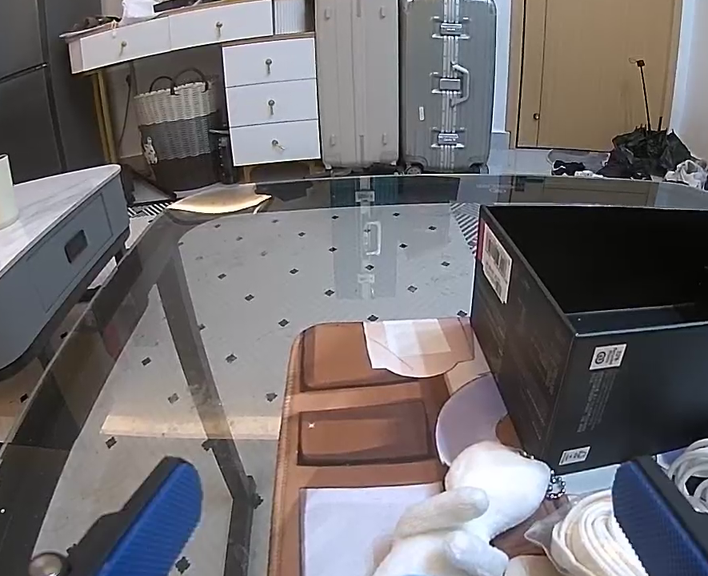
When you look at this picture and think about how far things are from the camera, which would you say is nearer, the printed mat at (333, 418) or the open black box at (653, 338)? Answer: open black box
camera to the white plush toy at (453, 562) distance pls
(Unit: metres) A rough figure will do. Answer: 0.13
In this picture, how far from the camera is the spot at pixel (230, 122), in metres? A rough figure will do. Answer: 1.74
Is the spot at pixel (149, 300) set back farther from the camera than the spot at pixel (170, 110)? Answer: No.
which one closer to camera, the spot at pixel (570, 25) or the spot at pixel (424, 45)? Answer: spot at pixel (424, 45)
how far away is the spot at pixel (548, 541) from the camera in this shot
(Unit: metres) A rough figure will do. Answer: 0.15
